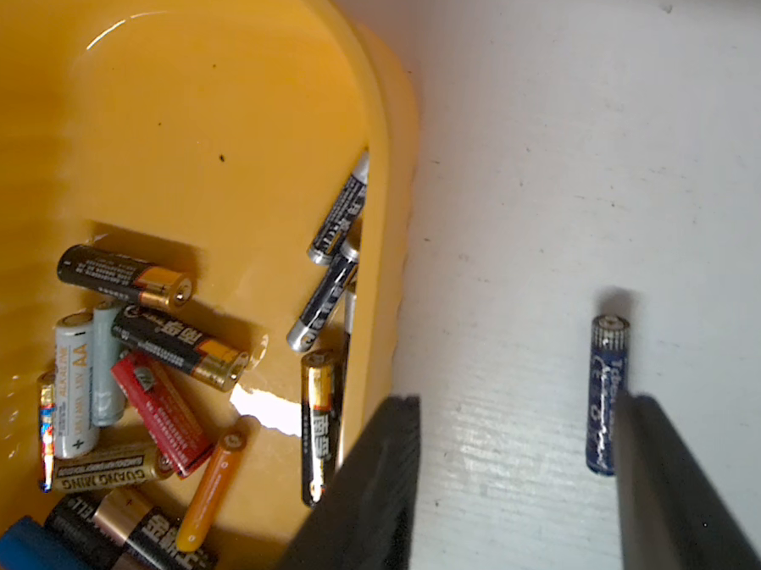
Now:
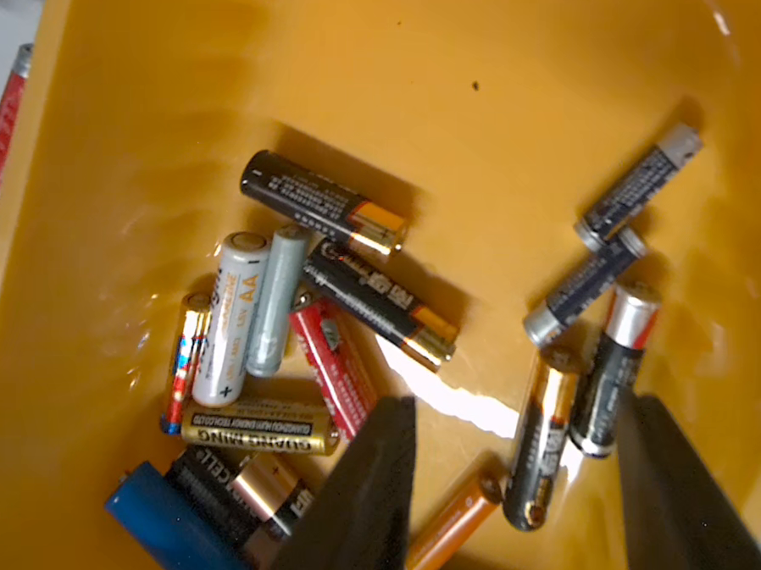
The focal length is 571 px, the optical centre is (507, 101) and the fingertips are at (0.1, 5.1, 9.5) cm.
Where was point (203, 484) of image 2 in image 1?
[73, 525]
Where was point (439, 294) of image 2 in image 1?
[227, 327]
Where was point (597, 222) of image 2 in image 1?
[319, 242]
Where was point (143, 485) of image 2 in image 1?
[22, 535]
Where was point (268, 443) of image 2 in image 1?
[114, 479]
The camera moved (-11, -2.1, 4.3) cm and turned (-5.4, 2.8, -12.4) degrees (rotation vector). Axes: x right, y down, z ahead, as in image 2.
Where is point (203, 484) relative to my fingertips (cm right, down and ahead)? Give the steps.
Match in image 1: (73, 525)
Lens distortion: small
Without the rotation = (73, 525) rotated by (5.4, -2.8, 12.4) degrees = (-22, 361)
Disparity in x = -22 - 203 = -225 px
Pixels from centre = -22 - 507 = -529 px
Depth = (focal length * move right - pixels from centre * move ahead) / disparity = (571 * (-11) - (-529) * 4.3) / (-225) = (-6281 - (-2274.7)) / (-225) = -4006.3 / (-225) = 17.8 cm
Right of the camera: about -9.5 cm
Down from the camera: about 11.2 cm
From the fingertips = (right, down, depth) - fingertips = (-9.5, 11.2, 17.8) - (0.1, 5.1, 9.5) = (-9.6, 6.1, 8.3) cm
Between the fingers? no
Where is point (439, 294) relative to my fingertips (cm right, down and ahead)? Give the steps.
Match in image 1: (227, 327)
Lens distortion: small
Without the rotation = (227, 327) rotated by (5.4, -2.8, 12.4) degrees = (163, 205)
Disparity in x = 163 - 439 = -276 px
Pixels from centre = 163 - 507 = -344 px
Depth = (focal length * move right - pixels from centre * move ahead) / disparity = (571 * (-11) - (-344) * 4.3) / (-276) = (-6281 - (-1479.2)) / (-276) = -4801.8 / (-276) = 17.4 cm
Right of the camera: about -2.1 cm
Down from the camera: about 5.5 cm
From the fingertips = (right, down, depth) - fingertips = (-2.1, 5.5, 17.4) - (0.1, 5.1, 9.5) = (-2.2, 0.4, 7.9) cm
Between the fingers? no
